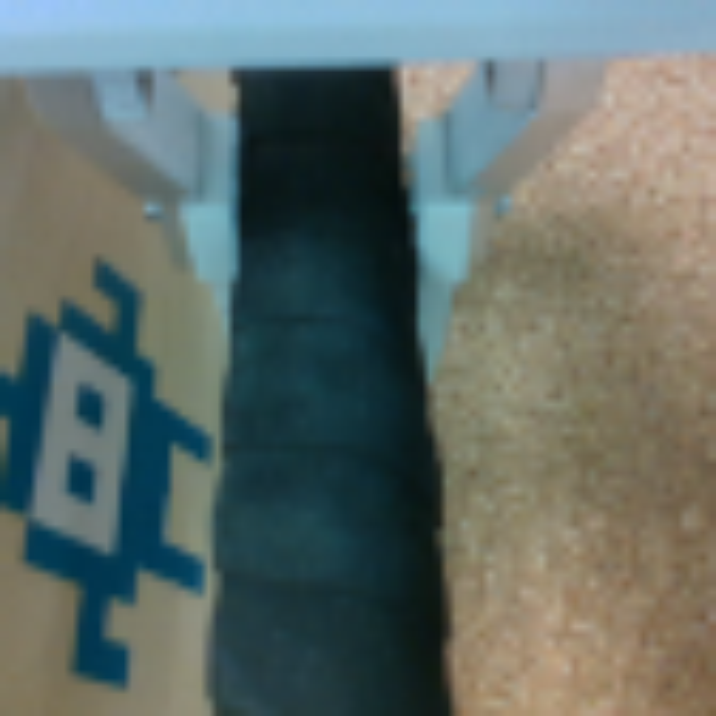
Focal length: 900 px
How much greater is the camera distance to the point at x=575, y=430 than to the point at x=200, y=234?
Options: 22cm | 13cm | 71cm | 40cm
13cm

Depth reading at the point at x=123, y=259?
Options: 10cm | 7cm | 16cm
16cm

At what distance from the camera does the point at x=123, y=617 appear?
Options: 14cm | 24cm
14cm

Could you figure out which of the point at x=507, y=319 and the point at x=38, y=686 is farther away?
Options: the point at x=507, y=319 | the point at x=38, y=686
the point at x=507, y=319

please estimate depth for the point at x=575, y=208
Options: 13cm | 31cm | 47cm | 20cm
31cm

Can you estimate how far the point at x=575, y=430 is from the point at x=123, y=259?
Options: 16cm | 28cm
16cm

